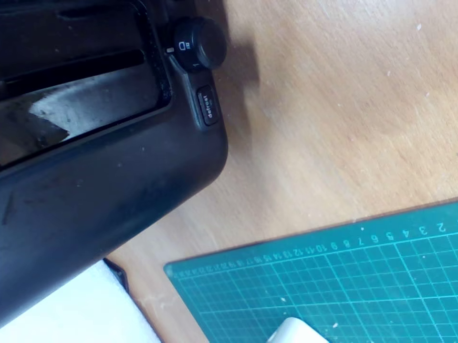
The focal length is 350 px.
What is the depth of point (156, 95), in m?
0.241
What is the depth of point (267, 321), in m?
0.453
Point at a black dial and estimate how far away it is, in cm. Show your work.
Pixel: (199, 39)
Opposite edges: (173, 46), (225, 42)
Size in pixels = sqrt((225 - 173)**2 + (46 - 42)**2) = 52 px
Physical size ~ 3.8 cm
Depth = focal length * physical size / size in pixels = 350 * 3.8 / 52 = 25.6 cm
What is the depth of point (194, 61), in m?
0.251
